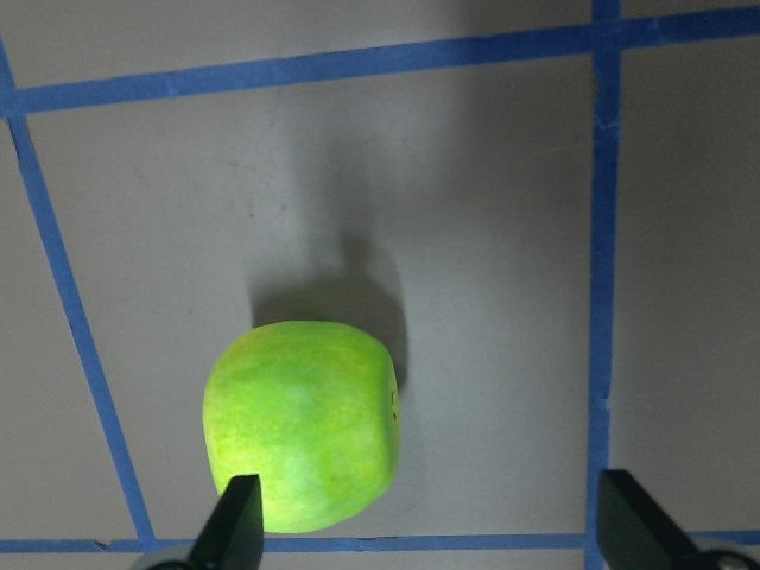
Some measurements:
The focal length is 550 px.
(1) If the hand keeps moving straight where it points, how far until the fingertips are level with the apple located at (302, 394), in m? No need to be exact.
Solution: 0.03 meters
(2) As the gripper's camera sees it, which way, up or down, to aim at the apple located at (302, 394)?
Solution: Up
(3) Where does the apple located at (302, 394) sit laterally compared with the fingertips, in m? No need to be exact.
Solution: Left: 0.04 meters
